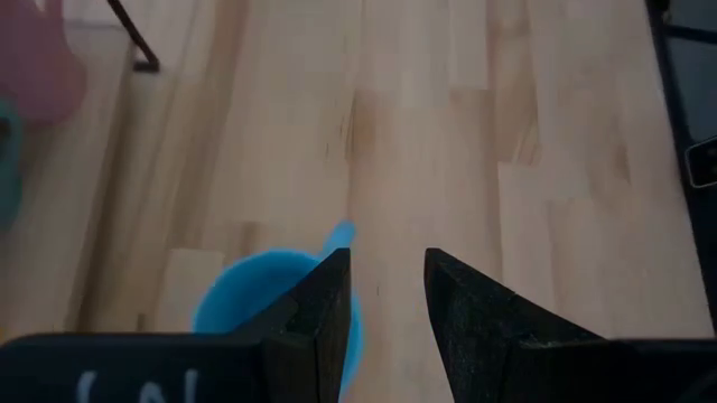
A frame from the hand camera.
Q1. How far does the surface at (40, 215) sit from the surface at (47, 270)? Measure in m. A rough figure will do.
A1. 0.04 metres

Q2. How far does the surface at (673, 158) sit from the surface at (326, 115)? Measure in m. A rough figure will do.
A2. 0.36 metres

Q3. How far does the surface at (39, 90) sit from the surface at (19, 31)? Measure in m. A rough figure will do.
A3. 0.04 metres

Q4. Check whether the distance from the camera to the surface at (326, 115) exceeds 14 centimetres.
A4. Yes

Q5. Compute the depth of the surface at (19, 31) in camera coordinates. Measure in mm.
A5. 196 millimetres

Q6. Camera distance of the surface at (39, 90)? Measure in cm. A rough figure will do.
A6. 22 centimetres

